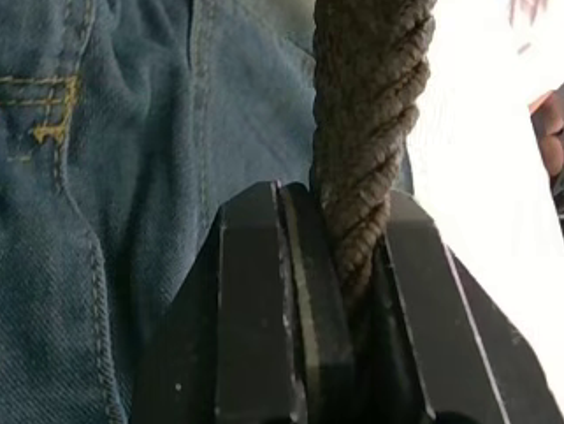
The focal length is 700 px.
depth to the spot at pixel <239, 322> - 6.3cm
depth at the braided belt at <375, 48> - 6.9cm
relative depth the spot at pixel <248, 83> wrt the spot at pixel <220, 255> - 18.4cm
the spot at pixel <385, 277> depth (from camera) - 6.8cm
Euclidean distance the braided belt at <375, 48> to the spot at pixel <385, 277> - 2.3cm
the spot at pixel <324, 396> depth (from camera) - 6.3cm
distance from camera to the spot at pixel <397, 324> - 6.4cm
